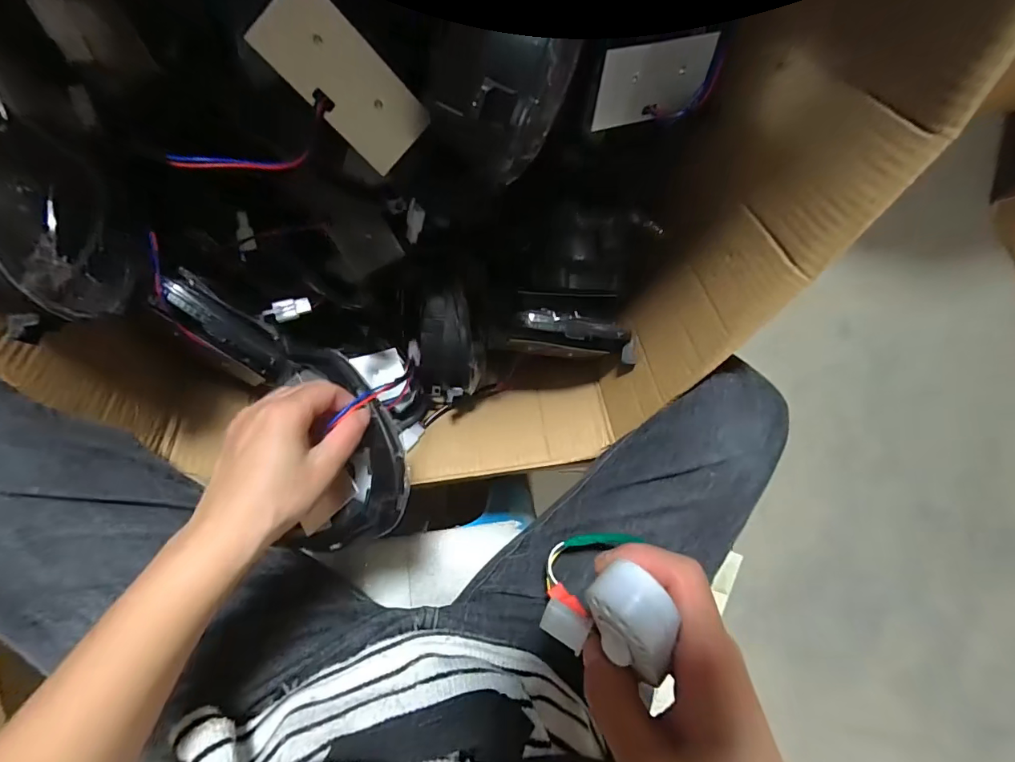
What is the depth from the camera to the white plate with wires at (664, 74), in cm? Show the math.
Opposite edges: (589, 131), (720, 29)
Physical size across the line of sight ≈ 11.7 cm
Apparent size = sqrt((720 - 589)^2 + (131 - 29)^2) = 166 px
Focal length ≈ 450 px
Depth = focal length * physical size / apparent size = 450 * 11.7 / 166 = 31.7 cm
